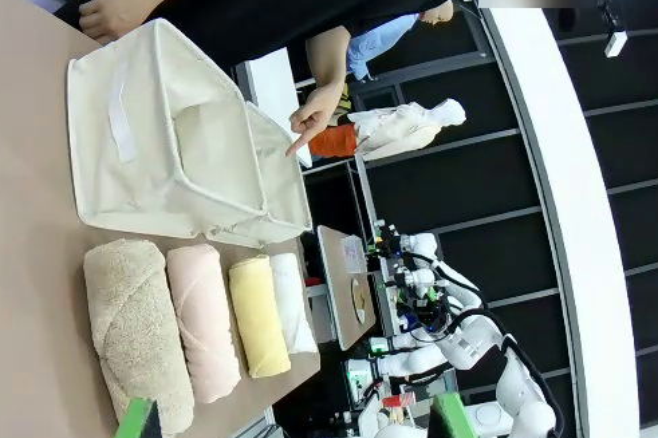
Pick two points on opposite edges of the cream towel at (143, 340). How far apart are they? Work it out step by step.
Actual span ≈ 8.9 cm
Edge pixels: (96, 350), (178, 333)
Span in pixels = √((178 - 96)² + (350 - 333)²) = 84 px
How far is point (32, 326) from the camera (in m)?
0.413
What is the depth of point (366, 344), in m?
2.505
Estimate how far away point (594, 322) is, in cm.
351.6
